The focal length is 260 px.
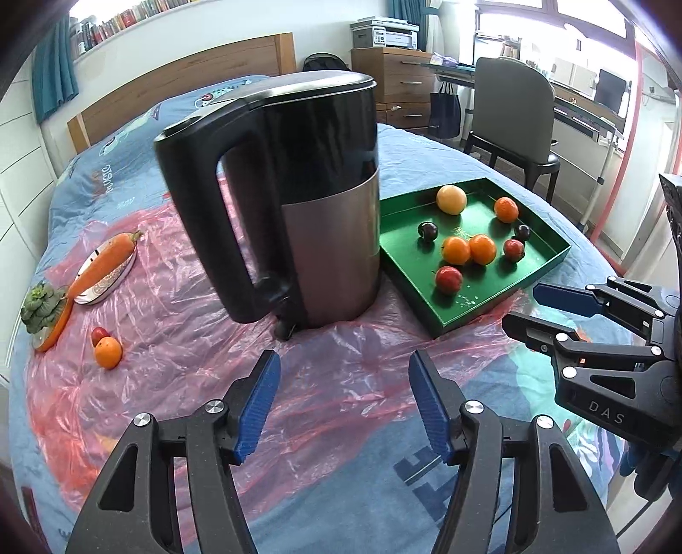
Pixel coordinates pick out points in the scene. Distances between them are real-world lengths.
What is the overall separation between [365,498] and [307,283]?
0.649ft

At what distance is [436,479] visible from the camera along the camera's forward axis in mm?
171

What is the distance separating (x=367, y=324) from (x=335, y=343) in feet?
0.127

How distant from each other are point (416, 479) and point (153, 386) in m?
0.293

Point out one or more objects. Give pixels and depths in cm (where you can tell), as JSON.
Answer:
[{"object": "chair", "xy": [512, 111], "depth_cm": 74.4}, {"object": "leafy green vegetable", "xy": [41, 303]}, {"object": "green tray", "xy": [490, 305], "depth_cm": 26.0}, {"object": "carrot", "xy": [107, 262]}, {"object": "small red fruit", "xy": [99, 336]}]

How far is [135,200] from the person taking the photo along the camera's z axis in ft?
1.797

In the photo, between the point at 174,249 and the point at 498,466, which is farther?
the point at 174,249

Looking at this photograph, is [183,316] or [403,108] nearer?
[183,316]

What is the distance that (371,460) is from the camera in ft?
0.610

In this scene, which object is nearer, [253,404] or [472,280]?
[253,404]

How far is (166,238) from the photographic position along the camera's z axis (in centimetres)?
39.5

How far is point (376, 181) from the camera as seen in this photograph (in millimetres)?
201

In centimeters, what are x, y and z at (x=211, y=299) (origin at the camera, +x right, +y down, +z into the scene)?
(-16.4, 1.5, 30.1)

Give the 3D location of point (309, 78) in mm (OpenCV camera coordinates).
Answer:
(-22, -143, 135)

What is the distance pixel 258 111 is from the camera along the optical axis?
0.115 metres

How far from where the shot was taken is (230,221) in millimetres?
133

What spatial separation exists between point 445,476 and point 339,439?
0.333ft

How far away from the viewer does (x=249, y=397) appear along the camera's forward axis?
0.082 metres
